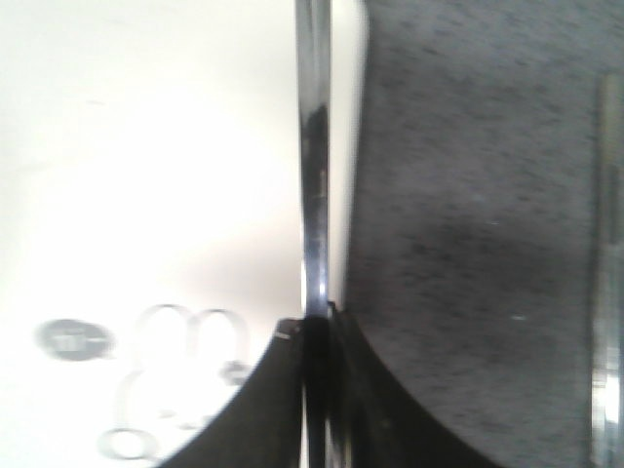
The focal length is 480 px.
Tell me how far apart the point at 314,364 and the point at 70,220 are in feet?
0.494

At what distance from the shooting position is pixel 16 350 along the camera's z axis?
21.1 cm

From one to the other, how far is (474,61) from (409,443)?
0.190 metres

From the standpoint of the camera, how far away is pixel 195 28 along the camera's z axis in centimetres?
21.2

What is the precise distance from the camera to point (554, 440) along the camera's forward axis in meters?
0.214

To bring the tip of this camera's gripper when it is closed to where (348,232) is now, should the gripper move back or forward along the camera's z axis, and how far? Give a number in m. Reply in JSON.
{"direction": "forward", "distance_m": 0.097}

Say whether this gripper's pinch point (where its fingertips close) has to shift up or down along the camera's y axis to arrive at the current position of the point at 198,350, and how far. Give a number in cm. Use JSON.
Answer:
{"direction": "down", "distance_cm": 2.4}

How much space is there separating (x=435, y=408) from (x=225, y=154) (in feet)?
0.477

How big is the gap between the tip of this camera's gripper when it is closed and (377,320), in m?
0.102

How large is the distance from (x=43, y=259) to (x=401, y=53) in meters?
0.182

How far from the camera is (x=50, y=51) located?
21.1 cm

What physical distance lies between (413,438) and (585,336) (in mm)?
183

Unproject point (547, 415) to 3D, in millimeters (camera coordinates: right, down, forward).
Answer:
(105, 85, 214)

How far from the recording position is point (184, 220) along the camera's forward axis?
21.2 cm

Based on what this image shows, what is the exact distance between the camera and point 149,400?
211mm

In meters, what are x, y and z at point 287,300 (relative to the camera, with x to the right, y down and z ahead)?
(-0.010, 0.035, 0.213)

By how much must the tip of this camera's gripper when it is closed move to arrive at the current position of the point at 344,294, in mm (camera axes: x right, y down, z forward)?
(13, 0, 97)

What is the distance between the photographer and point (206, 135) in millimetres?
212

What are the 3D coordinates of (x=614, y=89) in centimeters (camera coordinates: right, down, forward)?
(13.6, -5.9, 21.5)

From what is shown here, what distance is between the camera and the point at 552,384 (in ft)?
0.701

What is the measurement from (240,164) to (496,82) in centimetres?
11.9

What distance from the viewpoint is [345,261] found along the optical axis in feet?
0.701
